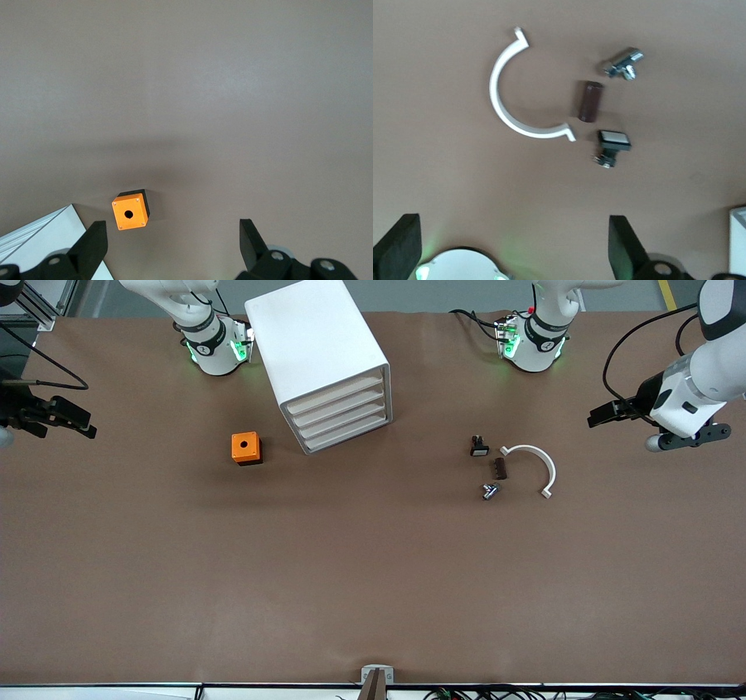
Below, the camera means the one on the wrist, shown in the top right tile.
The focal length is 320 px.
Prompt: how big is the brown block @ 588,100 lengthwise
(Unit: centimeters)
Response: about 6.4cm

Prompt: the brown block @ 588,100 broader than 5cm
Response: no

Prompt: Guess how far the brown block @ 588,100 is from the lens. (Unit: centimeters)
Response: about 50.1cm

